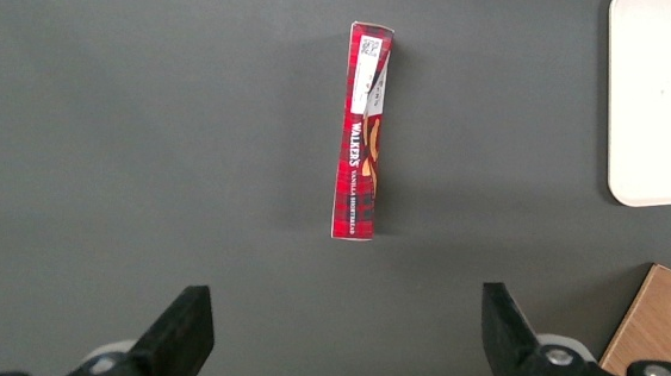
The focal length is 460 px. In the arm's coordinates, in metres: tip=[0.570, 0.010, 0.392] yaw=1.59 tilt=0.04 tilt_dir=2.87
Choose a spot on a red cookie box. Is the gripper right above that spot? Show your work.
Red cookie box: at (366, 132)
Spot straight below the gripper: (359, 158)
Error right in the picture ≈ 0.007 m
Error up in the picture ≈ 0.024 m
Picture right, in the arm's axes = (cos(yaw), sin(yaw)) = (cos(1.59), sin(1.59)) = (-0.019, 1.000)
Picture up, in the arm's axes = (-sin(yaw), cos(yaw)) = (-1.000, -0.019)
Move = error right × picture right + error up × picture up = 0.007 × (-0.019, 1.000) + 0.024 × (-1.000, -0.019) = (-0.024, 0.007) m
Target = tip + move = (0.570, 0.010) + (-0.024, 0.007) = (0.546, 0.017) m
Length of the move = √((-0.024)² + 0.007²) = 0.025 m
Lined up (within 0.02 m)? 0.025 ≥ 0.02, so no
